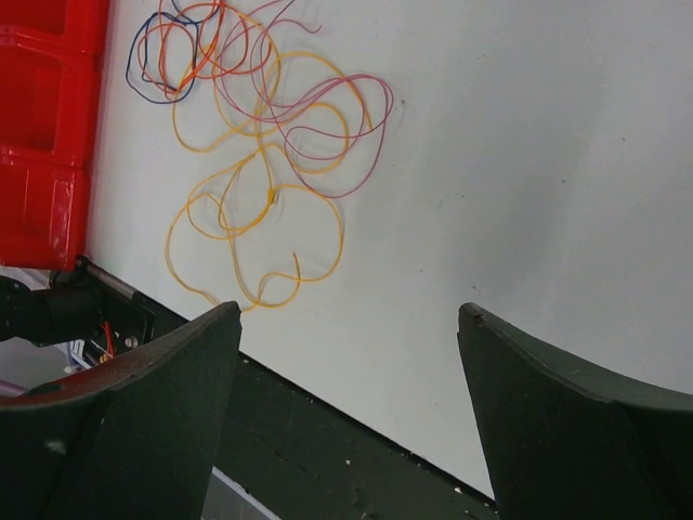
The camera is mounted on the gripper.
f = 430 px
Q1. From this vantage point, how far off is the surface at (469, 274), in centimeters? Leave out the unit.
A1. 29.3

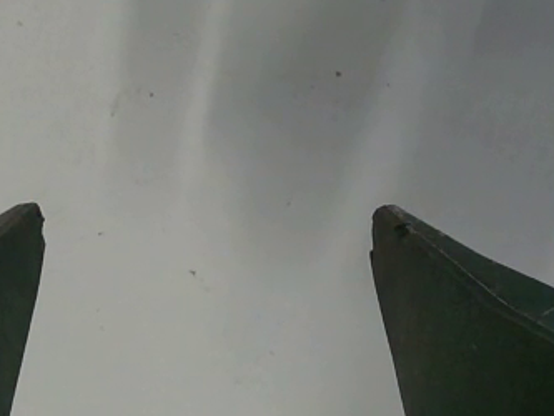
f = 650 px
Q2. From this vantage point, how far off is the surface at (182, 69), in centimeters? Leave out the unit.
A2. 20.0

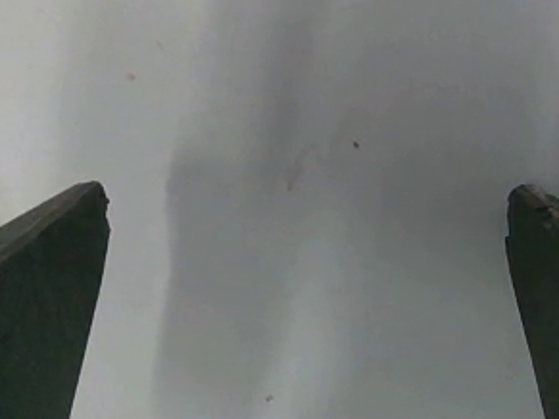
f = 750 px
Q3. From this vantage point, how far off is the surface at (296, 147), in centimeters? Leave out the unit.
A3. 16.6

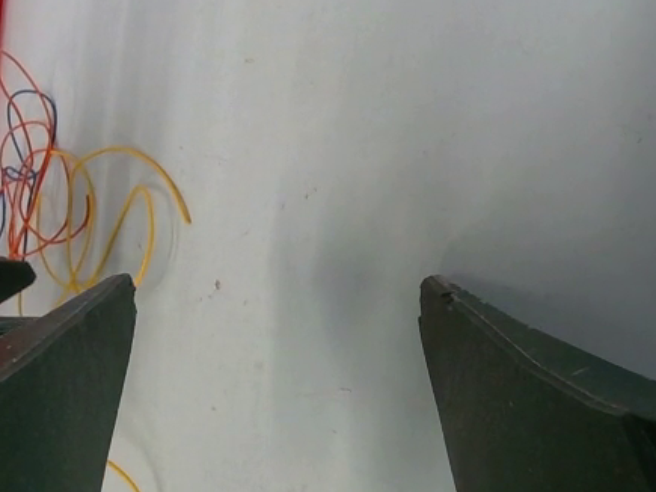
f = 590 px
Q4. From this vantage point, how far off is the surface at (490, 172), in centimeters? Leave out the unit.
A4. 14.4

